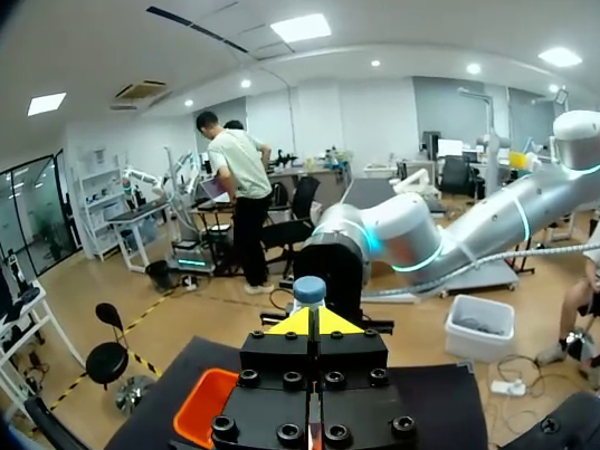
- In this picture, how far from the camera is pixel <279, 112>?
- The depth is 478.8cm.
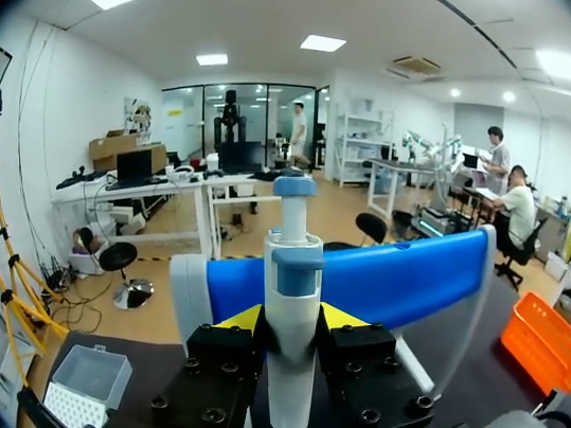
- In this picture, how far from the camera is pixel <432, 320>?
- The depth is 36.8cm.
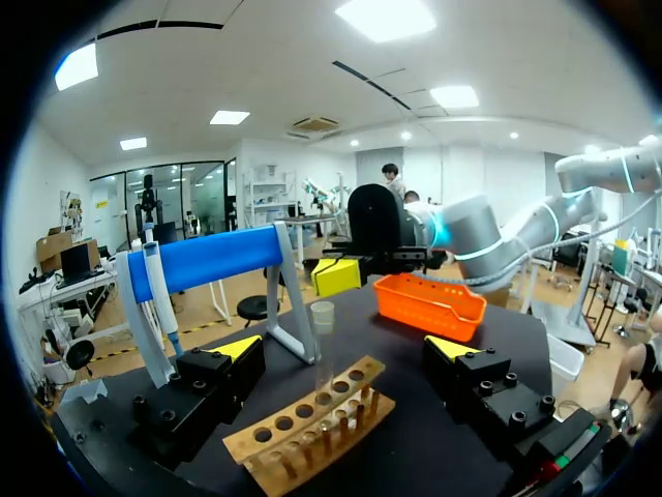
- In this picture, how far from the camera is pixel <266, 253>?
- The depth is 35.7cm.
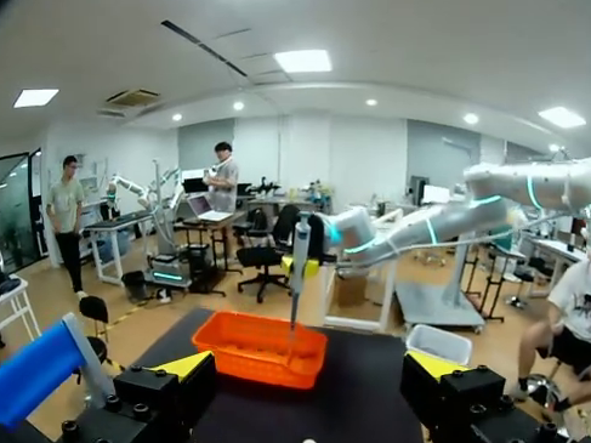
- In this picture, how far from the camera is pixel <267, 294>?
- The depth is 254.3cm.
